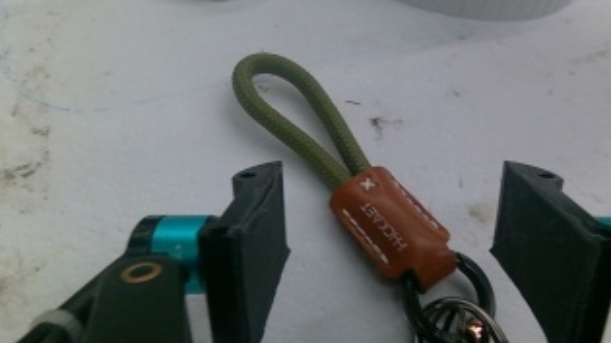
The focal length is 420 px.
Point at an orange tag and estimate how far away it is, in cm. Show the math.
Pixel: (402, 237)
Opposite edges: (344, 182), (440, 278)
Size in pixels = sqrt((440 - 344)^2 + (278 - 182)^2) = 136 px
True size ≈ 4.0 cm
Depth = focal length * true size / size in pixels = 420 * 4.0 / 136 = 12.4 cm
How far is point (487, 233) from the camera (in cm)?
13.8
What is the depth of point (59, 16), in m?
0.170
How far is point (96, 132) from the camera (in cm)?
13.9
